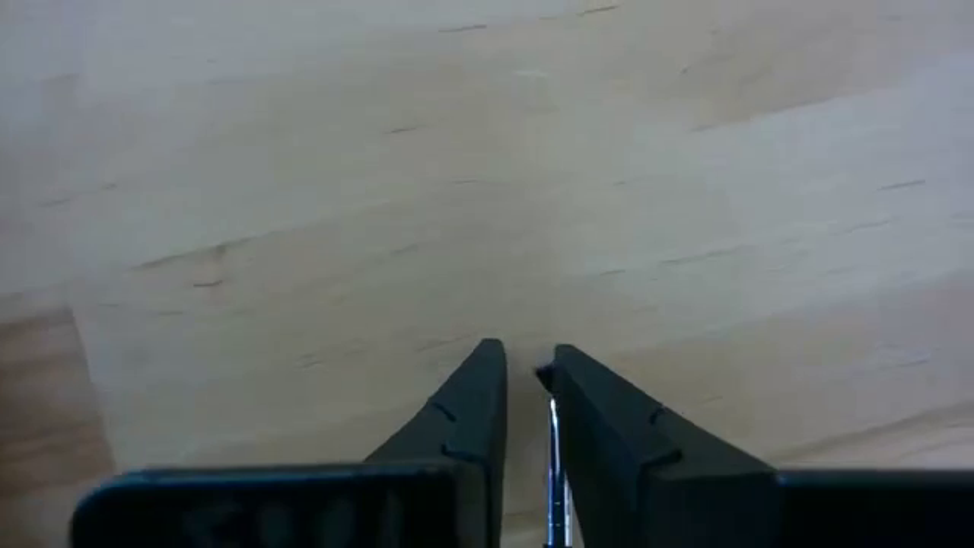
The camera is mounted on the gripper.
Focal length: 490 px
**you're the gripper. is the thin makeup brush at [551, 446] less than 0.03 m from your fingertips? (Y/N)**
Y

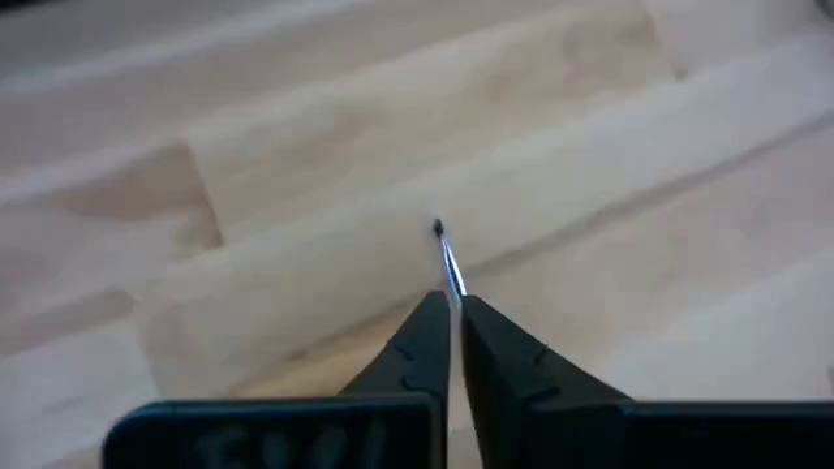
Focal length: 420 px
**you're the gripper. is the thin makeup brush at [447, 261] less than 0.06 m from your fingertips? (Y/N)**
Y

